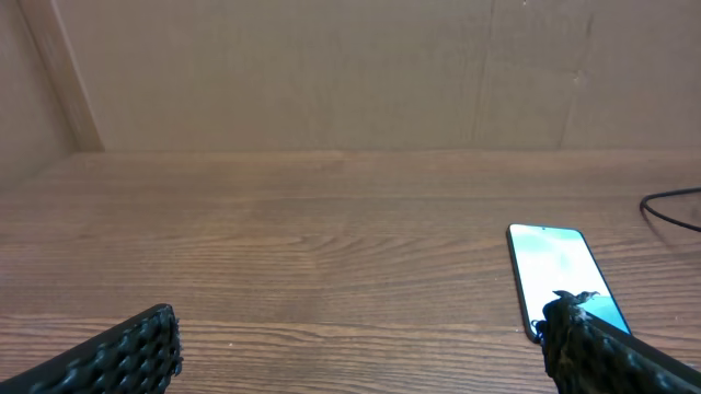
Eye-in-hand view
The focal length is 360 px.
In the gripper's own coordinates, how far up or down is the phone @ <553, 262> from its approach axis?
down by 5.4 inches
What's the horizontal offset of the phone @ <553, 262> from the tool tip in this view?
right by 7.8 inches
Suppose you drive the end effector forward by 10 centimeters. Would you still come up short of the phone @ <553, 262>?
yes
